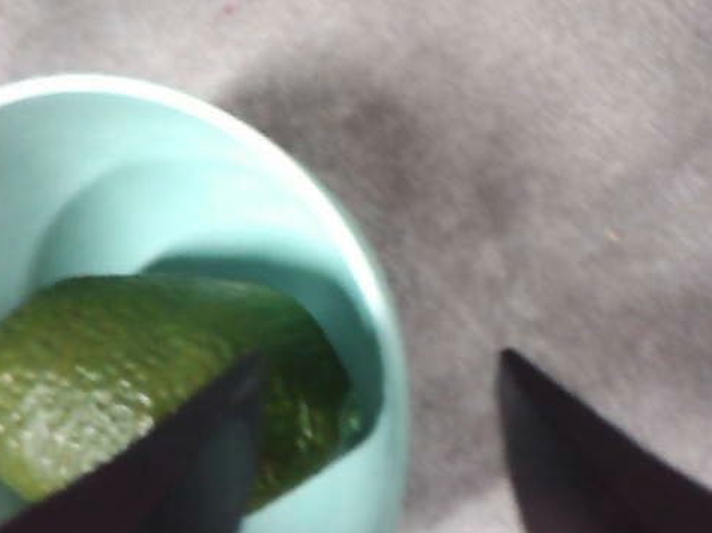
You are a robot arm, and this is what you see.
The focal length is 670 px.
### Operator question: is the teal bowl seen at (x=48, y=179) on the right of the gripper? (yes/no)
No

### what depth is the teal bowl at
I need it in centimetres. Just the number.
14.5

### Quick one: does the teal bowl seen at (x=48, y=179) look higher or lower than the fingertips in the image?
Higher

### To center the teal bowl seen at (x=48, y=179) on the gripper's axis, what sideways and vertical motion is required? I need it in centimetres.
7.1 to the left, 2.6 up

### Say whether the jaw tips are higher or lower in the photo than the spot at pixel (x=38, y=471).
Higher

